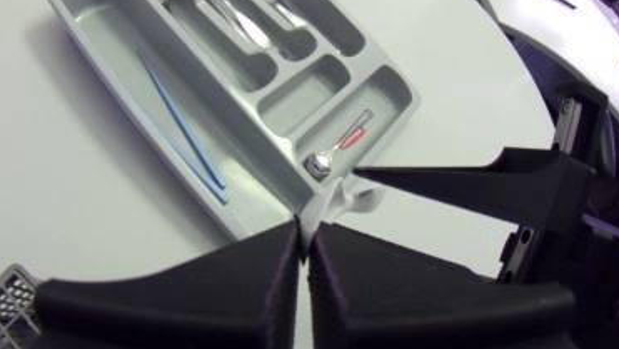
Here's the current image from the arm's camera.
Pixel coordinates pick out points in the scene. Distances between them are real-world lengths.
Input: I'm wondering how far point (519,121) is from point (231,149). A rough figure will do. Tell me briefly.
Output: The distance is about 49 cm.
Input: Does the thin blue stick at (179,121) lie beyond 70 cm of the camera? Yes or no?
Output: no
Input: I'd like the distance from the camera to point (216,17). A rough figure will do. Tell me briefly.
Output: It's 39 cm away.
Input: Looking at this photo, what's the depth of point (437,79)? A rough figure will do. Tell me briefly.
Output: Point (437,79) sits about 52 cm away.
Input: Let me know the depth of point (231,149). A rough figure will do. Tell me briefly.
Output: I'd say 36 cm.
